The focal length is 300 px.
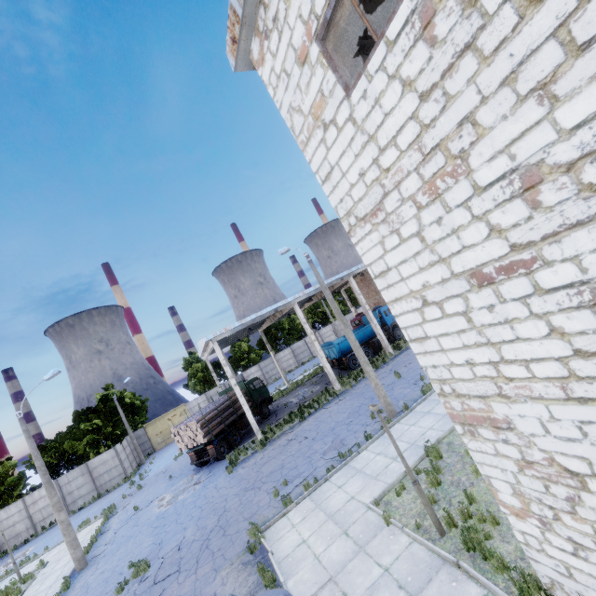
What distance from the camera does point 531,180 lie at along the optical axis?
2893mm

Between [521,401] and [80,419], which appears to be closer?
[521,401]

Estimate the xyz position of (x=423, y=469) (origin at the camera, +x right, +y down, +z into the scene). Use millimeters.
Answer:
(3865, 5302, 9195)

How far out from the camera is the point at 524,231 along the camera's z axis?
123 inches

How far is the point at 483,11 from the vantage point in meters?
2.69

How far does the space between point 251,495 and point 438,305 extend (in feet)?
44.8

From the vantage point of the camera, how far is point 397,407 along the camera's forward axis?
15.0 m

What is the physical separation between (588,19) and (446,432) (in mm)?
11277

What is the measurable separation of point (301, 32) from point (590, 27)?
3.75 meters

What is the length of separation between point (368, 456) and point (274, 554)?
473 centimetres

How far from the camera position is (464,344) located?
4324 mm

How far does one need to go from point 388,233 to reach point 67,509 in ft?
136

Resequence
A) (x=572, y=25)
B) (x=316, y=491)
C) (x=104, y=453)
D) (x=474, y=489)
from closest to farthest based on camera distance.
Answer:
(x=572, y=25) < (x=474, y=489) < (x=316, y=491) < (x=104, y=453)

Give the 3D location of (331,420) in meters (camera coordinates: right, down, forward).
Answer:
(2.00, 7.40, 18.00)

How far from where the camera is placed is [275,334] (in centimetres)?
5125

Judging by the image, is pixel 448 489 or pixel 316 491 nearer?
pixel 448 489

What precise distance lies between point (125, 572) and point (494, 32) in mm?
19868

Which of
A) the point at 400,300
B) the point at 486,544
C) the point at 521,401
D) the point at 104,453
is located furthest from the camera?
the point at 104,453

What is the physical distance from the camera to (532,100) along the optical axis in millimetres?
2654

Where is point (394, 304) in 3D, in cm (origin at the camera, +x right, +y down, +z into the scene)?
(169, 11, 523)

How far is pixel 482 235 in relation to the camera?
349 centimetres

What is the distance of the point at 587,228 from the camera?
8.83ft

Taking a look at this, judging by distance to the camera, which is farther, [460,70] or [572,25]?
[460,70]
